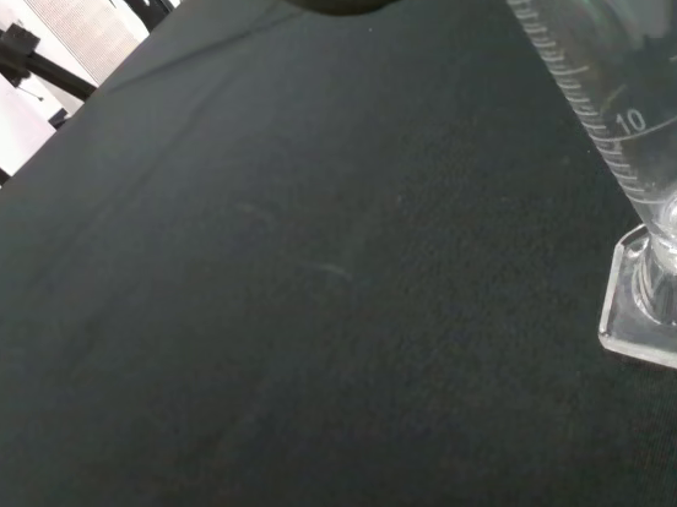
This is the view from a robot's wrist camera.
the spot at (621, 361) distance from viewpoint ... 7.4 in
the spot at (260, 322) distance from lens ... 11.4 in
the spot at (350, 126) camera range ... 14.5 in
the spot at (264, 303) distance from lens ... 11.7 in
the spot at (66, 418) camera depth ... 12.5 in
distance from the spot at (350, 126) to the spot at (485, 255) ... 5.7 in
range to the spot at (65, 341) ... 14.7 in
